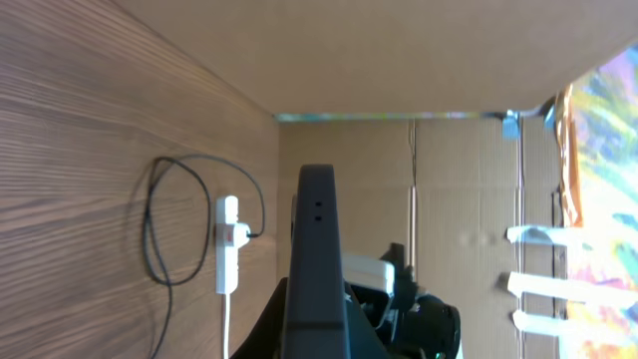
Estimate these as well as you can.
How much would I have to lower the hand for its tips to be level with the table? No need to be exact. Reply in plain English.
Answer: To bring its tips level with the table, the hand must descend 13 inches.
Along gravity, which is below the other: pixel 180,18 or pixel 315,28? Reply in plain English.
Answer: The one that's lower is pixel 180,18.
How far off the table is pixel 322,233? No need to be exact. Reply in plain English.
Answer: Relative to the table, the height of pixel 322,233 is 13 inches.
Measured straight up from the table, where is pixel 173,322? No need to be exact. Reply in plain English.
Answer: Measured up from the table, pixel 173,322 is at 0 inches.
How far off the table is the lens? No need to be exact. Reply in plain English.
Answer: The lens's height over the table is 14 inches.
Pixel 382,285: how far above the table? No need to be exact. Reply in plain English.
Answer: Relative to the table, the height of pixel 382,285 is 14 inches.
